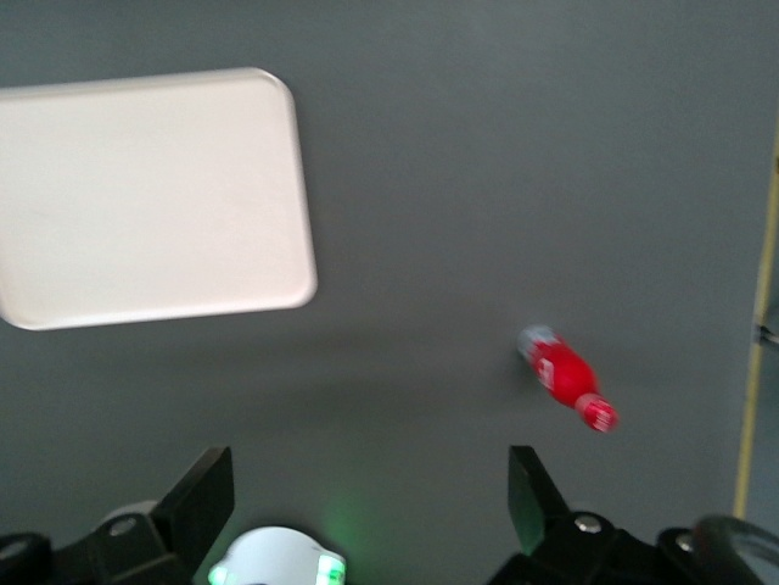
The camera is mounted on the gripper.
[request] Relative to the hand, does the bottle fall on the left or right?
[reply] Right.
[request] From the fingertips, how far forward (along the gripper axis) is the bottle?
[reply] About 33 cm.
